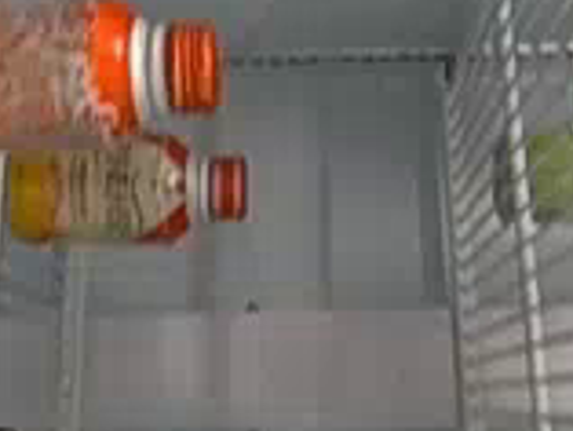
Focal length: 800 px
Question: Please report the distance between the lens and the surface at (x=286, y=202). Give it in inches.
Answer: Estimated at 24.1 in.

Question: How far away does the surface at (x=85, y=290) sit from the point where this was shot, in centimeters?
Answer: 58.7 cm or so.

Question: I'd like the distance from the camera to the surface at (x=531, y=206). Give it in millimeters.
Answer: The camera is 415 mm from the surface at (x=531, y=206).

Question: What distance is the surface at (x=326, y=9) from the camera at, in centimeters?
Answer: 52.4 cm from the camera.

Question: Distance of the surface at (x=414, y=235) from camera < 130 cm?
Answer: Yes

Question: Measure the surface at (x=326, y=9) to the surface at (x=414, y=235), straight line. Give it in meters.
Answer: Estimated: 0.187 m.

